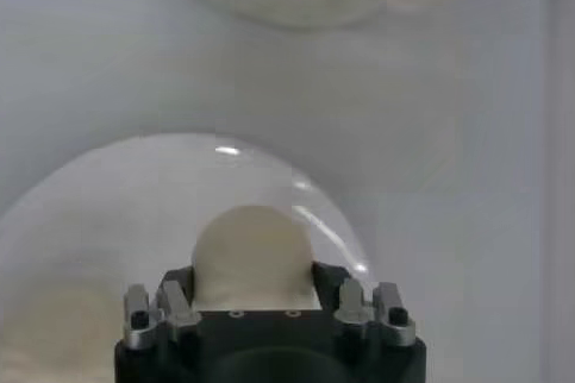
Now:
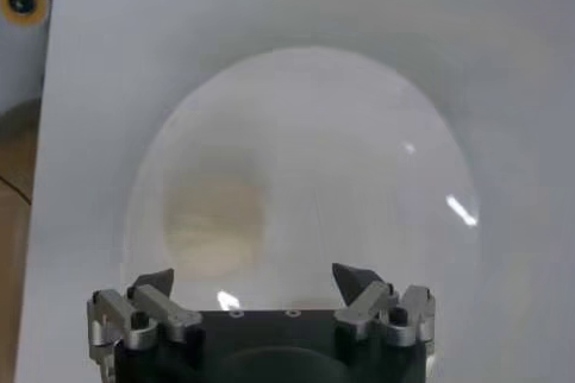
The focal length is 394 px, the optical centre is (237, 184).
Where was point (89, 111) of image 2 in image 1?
out of view
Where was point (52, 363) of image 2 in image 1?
out of view
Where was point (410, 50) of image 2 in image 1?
[298, 120]
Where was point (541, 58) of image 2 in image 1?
[452, 116]
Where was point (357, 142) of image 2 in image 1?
hidden
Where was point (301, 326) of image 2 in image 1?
on the gripper
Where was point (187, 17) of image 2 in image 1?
[27, 105]
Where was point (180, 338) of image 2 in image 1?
on the gripper
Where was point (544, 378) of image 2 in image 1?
out of view
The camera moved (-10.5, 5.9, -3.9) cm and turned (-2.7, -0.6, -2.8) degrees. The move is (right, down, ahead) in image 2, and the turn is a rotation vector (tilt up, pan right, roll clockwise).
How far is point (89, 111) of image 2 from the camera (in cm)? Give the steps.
Same point in image 1: out of view, so can't triangulate
Depth by eye ≈ 30.3 cm
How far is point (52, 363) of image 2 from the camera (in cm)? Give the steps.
Same point in image 1: out of view, so can't triangulate
Depth by eye ≈ 29.8 cm
